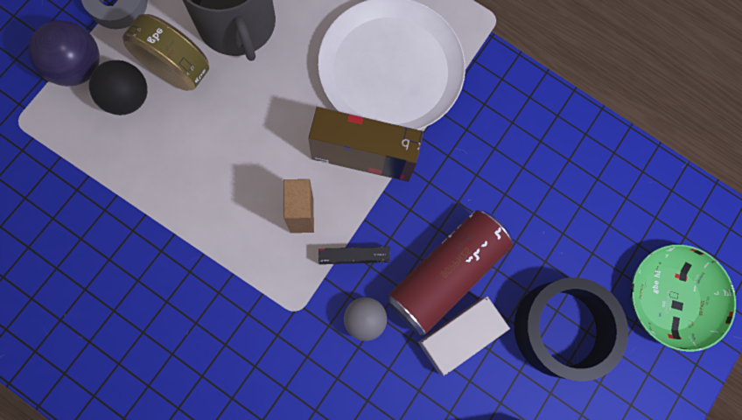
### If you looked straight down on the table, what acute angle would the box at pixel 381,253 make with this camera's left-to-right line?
2 deg

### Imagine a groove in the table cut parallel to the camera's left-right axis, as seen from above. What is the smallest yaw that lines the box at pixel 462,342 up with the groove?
34 deg

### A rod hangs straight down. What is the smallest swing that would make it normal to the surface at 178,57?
41 deg

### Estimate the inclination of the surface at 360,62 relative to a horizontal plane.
0 deg

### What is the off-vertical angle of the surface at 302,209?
90 deg

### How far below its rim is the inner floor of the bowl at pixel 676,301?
26 mm

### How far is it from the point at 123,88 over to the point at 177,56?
67 mm

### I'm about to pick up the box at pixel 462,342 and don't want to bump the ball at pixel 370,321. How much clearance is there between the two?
38 mm

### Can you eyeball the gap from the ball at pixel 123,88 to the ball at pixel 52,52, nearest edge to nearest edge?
5 mm

